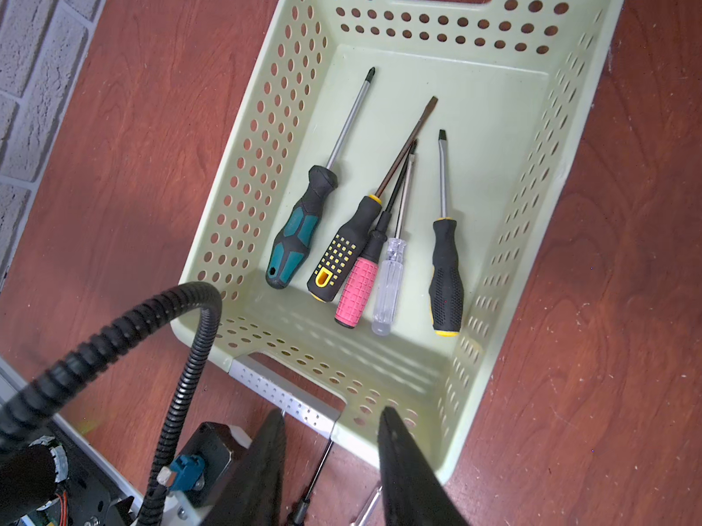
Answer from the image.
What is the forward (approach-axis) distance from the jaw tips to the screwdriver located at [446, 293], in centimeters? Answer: 12.2 cm
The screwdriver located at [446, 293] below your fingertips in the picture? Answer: no
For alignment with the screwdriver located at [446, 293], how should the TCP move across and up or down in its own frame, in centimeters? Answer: 7.9 cm to the right, then 2.9 cm down
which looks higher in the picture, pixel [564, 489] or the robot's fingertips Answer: the robot's fingertips
